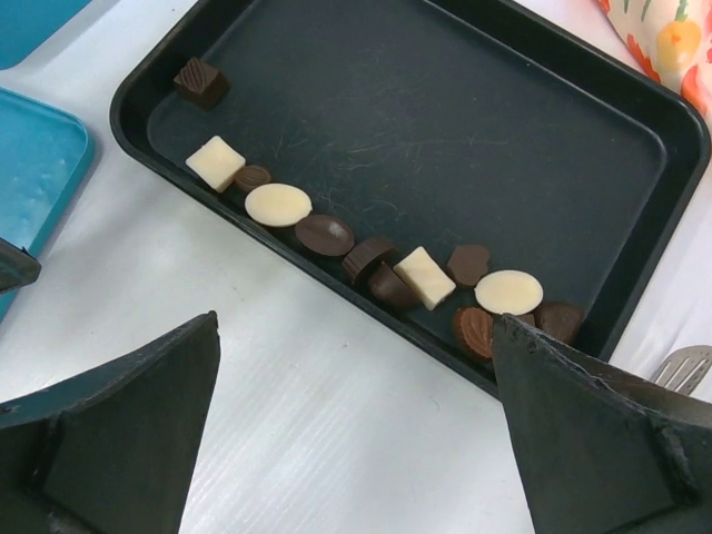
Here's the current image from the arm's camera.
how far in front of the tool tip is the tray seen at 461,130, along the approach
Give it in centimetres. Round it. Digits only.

20

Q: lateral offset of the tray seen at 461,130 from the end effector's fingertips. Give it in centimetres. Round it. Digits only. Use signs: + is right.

7

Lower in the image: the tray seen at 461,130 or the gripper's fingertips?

the gripper's fingertips

